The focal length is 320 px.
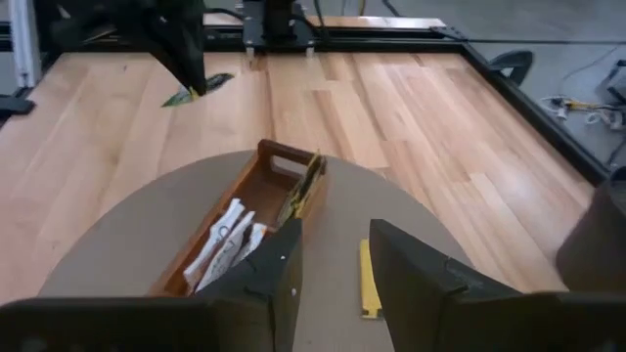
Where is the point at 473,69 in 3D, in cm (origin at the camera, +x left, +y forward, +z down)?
(-30.7, 59.2, -20.2)

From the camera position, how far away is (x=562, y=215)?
35.7 cm

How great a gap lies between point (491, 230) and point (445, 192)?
0.062 metres

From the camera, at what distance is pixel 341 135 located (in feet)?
1.400

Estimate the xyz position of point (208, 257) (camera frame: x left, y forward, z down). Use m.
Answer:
(0.064, 0.200, 0.051)

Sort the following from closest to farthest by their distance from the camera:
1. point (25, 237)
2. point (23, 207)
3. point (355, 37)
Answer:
point (25, 237), point (23, 207), point (355, 37)

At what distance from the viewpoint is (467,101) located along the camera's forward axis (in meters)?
0.513

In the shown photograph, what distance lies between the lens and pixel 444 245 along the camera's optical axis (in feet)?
1.032

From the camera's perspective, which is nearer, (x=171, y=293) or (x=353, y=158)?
(x=171, y=293)

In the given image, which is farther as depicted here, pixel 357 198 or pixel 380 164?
pixel 380 164

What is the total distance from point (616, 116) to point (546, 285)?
2.696 m

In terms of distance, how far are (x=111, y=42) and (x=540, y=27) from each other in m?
4.085

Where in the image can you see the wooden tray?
[256,191]

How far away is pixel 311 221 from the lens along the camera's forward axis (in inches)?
11.31

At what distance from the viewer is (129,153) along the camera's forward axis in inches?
14.64

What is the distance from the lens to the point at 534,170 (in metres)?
0.408

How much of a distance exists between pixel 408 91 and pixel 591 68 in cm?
319.8

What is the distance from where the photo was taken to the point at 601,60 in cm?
279.8
